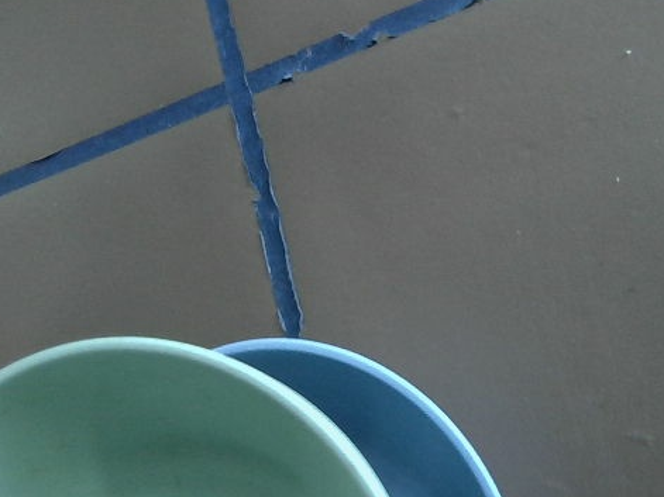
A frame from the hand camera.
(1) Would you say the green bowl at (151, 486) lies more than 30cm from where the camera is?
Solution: no
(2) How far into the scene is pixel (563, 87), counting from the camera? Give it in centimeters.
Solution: approximately 22.4cm
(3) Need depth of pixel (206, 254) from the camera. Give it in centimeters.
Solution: approximately 26.4cm
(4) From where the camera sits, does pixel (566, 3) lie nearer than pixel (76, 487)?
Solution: no
